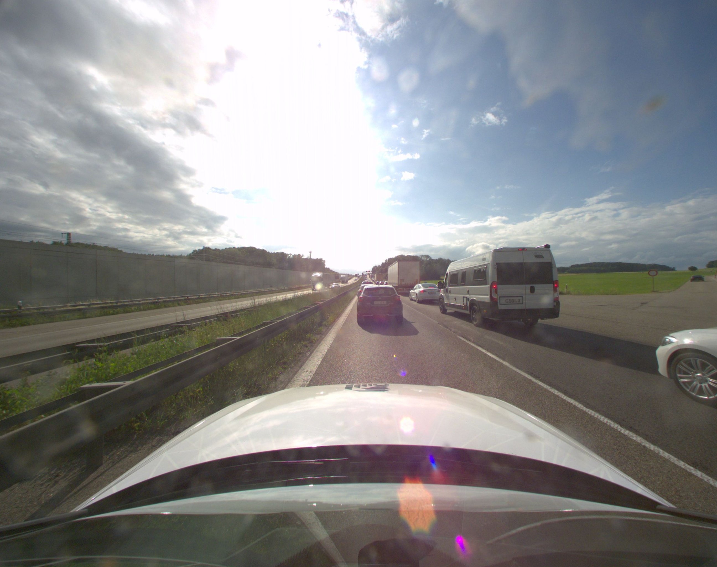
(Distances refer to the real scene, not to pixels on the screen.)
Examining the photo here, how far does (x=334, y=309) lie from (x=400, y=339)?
6.82 m

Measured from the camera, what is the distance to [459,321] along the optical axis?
33.5 ft

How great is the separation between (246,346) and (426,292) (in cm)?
1608

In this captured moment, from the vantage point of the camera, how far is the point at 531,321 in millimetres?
9004

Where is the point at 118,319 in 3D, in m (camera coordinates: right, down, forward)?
(-14.69, 2.21, 16.11)

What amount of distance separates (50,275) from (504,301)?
31751 millimetres

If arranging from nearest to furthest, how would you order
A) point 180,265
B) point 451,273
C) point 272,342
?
point 272,342 < point 451,273 < point 180,265

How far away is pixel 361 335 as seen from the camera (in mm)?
7839

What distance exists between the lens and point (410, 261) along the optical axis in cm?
3056

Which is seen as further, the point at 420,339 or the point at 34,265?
the point at 34,265

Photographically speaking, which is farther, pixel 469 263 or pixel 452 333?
pixel 469 263

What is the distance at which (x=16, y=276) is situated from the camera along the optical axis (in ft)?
62.5

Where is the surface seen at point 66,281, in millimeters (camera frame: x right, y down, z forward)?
(-24596, 12, 22230)

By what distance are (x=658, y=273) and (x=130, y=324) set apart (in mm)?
46617

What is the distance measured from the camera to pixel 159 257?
32.4 metres

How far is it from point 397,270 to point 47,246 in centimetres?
3021

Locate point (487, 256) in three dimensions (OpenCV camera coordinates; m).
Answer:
(3.88, -0.79, 8.41)

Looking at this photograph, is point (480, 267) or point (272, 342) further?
point (480, 267)

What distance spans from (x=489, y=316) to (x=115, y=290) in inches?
1333

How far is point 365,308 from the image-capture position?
9.98 metres

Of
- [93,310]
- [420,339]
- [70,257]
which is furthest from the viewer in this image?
[70,257]

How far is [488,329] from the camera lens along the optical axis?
8460 millimetres

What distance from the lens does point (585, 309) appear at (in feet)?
45.0
